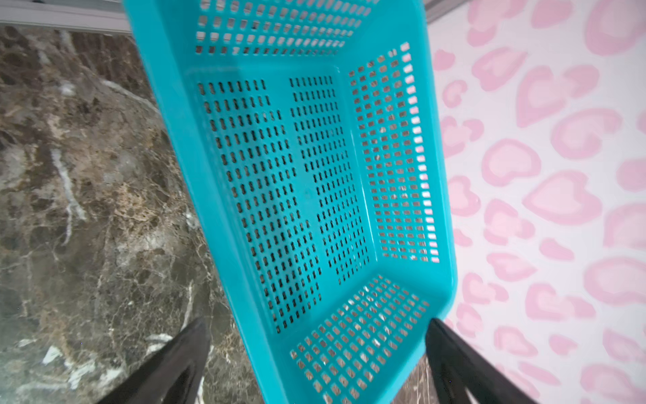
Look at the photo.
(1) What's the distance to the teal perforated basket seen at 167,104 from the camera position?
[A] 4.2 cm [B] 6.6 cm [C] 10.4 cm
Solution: C
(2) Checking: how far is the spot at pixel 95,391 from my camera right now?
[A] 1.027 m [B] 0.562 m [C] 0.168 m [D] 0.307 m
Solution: C
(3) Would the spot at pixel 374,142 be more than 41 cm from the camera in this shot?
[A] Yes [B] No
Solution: B
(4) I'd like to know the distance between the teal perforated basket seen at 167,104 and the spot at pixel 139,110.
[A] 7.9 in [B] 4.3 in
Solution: B
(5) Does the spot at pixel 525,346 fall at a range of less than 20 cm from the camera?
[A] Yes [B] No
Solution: B
